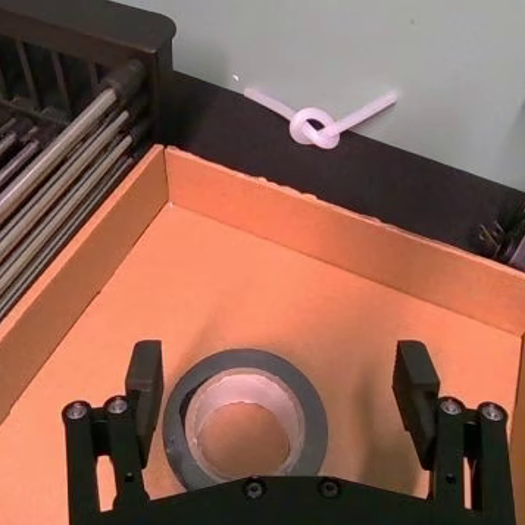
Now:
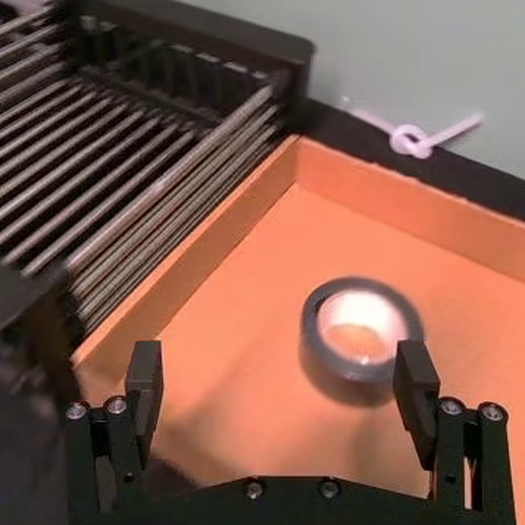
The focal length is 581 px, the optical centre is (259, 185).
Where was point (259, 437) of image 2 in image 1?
out of view
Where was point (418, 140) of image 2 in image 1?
[322, 126]
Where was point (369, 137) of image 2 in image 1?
[264, 125]
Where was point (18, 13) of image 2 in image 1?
out of view
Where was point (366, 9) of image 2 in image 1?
out of view
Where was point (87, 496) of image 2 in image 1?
on the gripper
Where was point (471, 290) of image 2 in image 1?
[391, 329]
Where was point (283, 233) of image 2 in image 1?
[154, 273]
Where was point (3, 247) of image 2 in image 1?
out of view
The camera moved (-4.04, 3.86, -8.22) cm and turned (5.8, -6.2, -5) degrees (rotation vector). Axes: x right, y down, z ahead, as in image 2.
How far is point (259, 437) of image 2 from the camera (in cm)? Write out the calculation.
In image 1: out of view, so can't triangulate
Estimated depth ≈ 26.3 cm
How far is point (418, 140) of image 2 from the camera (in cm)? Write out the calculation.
In image 1: (322, 126)
Lens distortion: small
Without the rotation = (322, 126) rotated by (-5.8, 6.2, 5) degrees = (389, 193)
Parallax in y = 193 - 140 = 53 px
Pixels from centre = 193 - 185 = 8 px
Depth = (focal length * move down - pixels from centre * move ahead) / parallax = (581 * 3.86 - 8 * (-8.22)) / 53 = (2242.66 - (-65.76)) / 53 = 2308.42 / 53 = 43.6 cm
